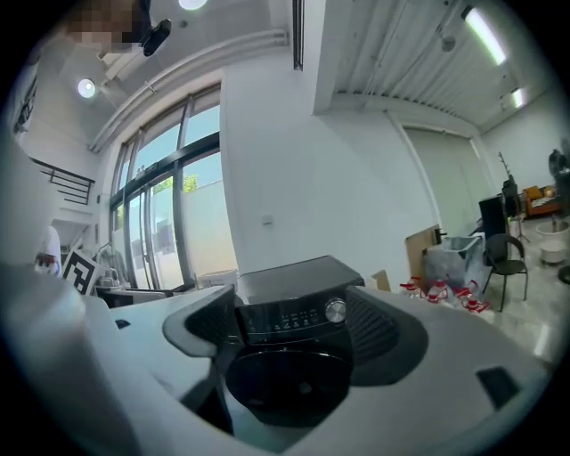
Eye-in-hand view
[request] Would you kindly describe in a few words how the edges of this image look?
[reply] Dark and rounded, with fisheye distortion
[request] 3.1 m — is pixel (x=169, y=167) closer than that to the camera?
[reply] yes
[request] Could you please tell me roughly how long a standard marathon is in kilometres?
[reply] About 42.2 kilometres
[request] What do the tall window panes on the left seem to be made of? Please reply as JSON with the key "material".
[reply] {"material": "glass"}
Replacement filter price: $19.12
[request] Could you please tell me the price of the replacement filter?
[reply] The replacement filter costs $19.12.
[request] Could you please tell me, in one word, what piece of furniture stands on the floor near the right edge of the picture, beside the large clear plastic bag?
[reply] Chair
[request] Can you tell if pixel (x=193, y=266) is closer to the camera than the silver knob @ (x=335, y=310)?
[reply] no
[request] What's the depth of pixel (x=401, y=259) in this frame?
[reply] ~1.17 m
